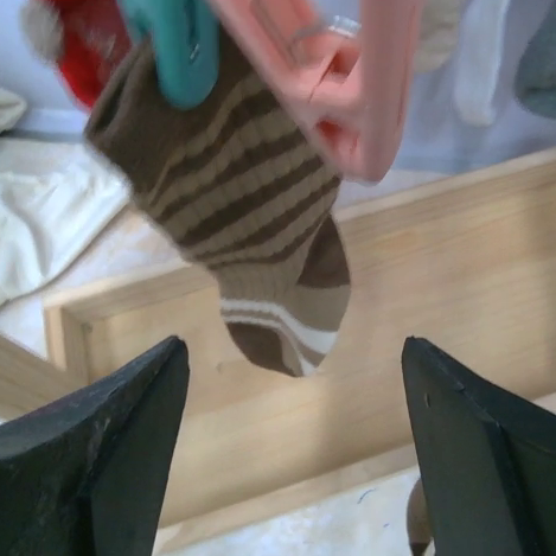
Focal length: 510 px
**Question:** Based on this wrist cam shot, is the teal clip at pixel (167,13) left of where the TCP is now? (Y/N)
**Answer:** Y

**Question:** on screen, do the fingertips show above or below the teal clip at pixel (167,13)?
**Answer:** In the picture, the fingertips are below the teal clip at pixel (167,13).

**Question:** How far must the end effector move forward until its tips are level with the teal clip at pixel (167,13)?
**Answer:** About 0.046 meters, forward only.

